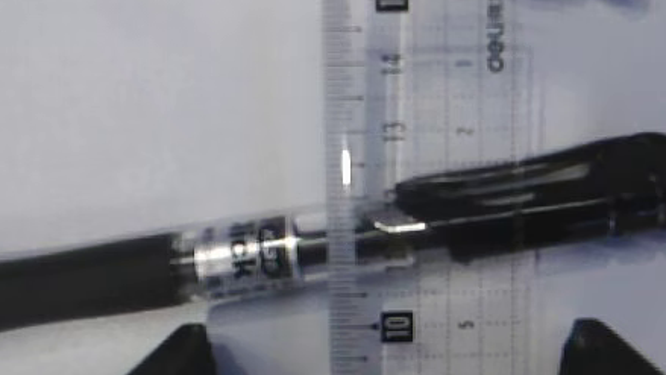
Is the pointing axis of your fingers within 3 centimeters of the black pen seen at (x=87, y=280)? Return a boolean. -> False
